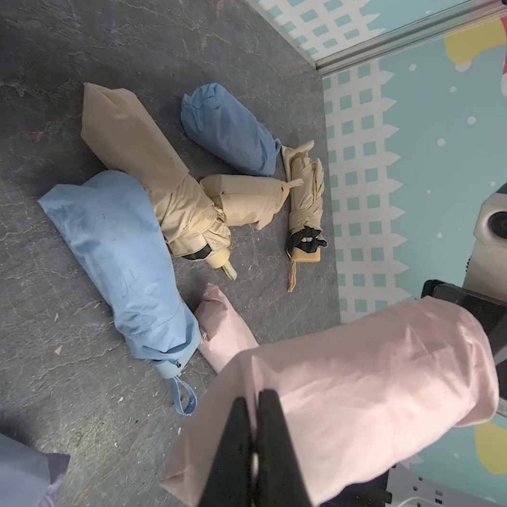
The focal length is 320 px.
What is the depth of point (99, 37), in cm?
29.4
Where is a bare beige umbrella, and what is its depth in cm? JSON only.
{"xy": [120, 132], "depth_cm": 25.1}
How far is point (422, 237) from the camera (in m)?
0.720
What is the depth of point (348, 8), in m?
0.634
